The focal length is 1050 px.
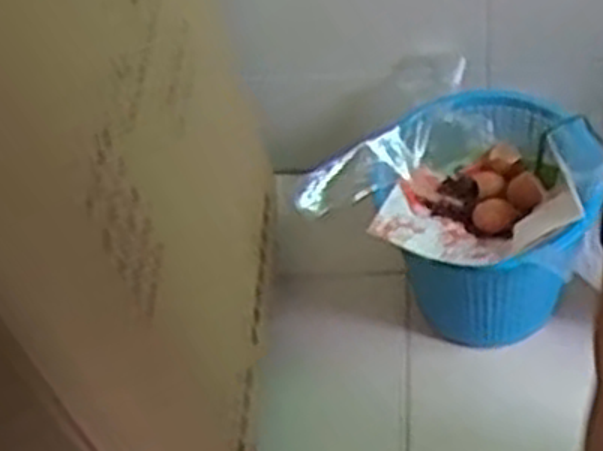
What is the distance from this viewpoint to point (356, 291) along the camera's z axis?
1.475 meters

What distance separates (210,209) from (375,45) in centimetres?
30.3

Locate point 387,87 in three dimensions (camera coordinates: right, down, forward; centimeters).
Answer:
(11.7, -18.4, 142.5)

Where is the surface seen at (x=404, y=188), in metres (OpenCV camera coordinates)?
(0.121, -0.044, 1.236)

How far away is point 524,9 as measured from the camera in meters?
1.326

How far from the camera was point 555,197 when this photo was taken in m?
1.201

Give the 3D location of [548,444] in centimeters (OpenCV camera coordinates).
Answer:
(29.2, 25.9, 121.1)

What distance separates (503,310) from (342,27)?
0.409 m

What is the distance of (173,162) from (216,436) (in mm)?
380

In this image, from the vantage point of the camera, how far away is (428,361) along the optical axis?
1.318 metres

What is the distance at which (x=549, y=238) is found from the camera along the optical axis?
1117 mm

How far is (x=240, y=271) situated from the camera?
1496 millimetres

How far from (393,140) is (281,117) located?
0.673ft

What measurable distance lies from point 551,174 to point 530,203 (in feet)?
0.169

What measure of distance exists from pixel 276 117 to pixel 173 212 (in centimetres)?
17.9

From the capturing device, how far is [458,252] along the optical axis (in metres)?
1.137

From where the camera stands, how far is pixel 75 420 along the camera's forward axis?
0.729m

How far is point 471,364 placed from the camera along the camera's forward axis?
130.7 cm
